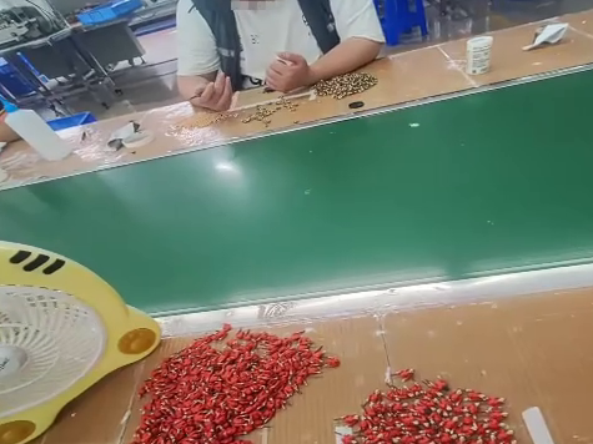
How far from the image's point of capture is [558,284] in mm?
411

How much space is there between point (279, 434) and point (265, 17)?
1263 mm

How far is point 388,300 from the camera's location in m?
0.450

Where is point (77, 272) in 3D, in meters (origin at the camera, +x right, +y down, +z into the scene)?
(-0.212, 0.068, 0.386)

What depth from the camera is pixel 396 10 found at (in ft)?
10.699

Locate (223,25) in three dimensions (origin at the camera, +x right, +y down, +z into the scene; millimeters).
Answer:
(-184, -655, 1159)

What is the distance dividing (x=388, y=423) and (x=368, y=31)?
1.245 metres

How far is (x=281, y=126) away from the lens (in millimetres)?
942

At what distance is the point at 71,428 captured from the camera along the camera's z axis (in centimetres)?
41.2

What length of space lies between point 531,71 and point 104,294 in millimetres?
974

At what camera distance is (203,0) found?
111.1cm

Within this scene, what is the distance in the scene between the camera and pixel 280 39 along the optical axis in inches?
47.04

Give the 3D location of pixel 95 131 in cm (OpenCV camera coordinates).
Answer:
(-59.8, -34.0, 128.6)

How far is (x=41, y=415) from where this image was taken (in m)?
0.401

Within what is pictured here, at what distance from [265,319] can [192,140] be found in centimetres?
73.4

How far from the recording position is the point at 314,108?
0.989 metres
